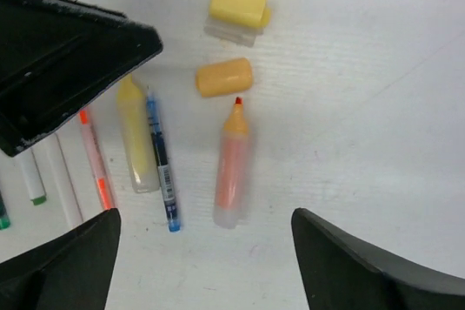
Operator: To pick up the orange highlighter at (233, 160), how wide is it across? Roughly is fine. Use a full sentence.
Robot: The orange highlighter at (233, 160) is roughly 0.02 m across.
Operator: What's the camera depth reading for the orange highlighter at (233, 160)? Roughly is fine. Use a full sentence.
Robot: The picture puts the orange highlighter at (233, 160) at a depth of 0.27 m.
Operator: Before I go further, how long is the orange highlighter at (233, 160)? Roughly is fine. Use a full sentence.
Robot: The span of the orange highlighter at (233, 160) along its longest direction is 0.11 m.
